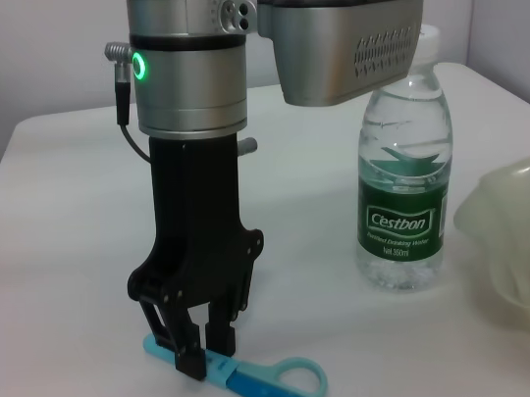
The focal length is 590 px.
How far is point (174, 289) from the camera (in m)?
0.301
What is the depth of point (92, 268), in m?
0.468
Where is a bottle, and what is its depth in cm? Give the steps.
Pixel: (401, 183)
Edges: (358, 156), (451, 158)
Span in the image = √((451 − 358)² + (158 − 156)²) = 93 px
Real span ≈ 5.8 cm
Depth = focal length × real span / span in the image = 590 × 5.8 / 93 = 36.8 cm
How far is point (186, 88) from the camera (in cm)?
27.7
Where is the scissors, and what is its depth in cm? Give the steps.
Pixel: (272, 386)
Edges: (208, 382), (326, 391)
Span in the image = √((326 − 208)² + (391 − 382)²) = 118 px
Real span ≈ 6.9 cm
Depth = focal length × real span / span in the image = 590 × 6.9 / 118 = 34.5 cm
